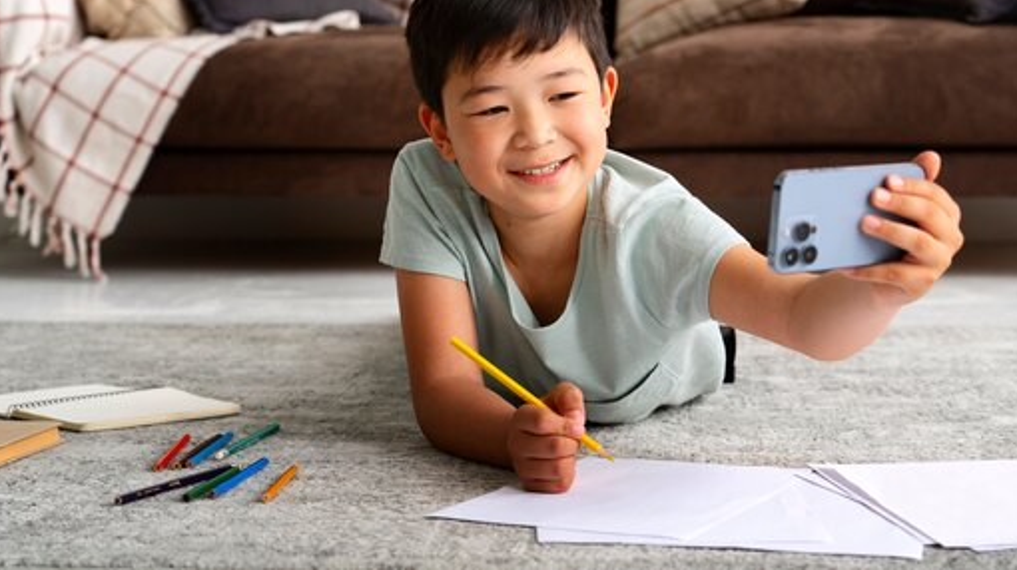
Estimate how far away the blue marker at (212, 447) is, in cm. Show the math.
Opposite edges: (187, 466), (232, 431)
Actual size across the line of sight ≈ 5.7 cm
Apparent size = √((232 − 187)² + (466 − 431)²) = 57 px
Focal length ≈ 1440 px
Depth = focal length × actual size ÷ apparent size = 1440 × 5.7 ÷ 57 = 144.0 cm
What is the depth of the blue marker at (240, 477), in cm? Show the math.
Opposite edges: (210, 496), (268, 458)
Actual size across the line of sight ≈ 6.5 cm
Apparent size = √((268 − 210)² + (496 − 458)²) = 69 px
Depth = focal length × actual size ÷ apparent size = 1440 × 6.5 ÷ 69 = 135.7 cm
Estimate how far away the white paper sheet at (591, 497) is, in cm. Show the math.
Opposite edges: (431, 515), (794, 477)
Actual size across the line of sight ≈ 31.8 cm
Apparent size = √((794 − 431)² + (515 − 477)²) = 365 px
Depth = focal length × actual size ÷ apparent size = 1440 × 31.8 ÷ 365 = 125.5 cm
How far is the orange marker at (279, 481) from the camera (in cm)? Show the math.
Opposite edges: (261, 502), (298, 466)
Actual size across the line of sight ≈ 4.8 cm
Apparent size = √((298 − 261)² + (502 − 466)²) = 52 px
Depth = focal length × actual size ÷ apparent size = 1440 × 4.8 ÷ 52 = 132.9 cm
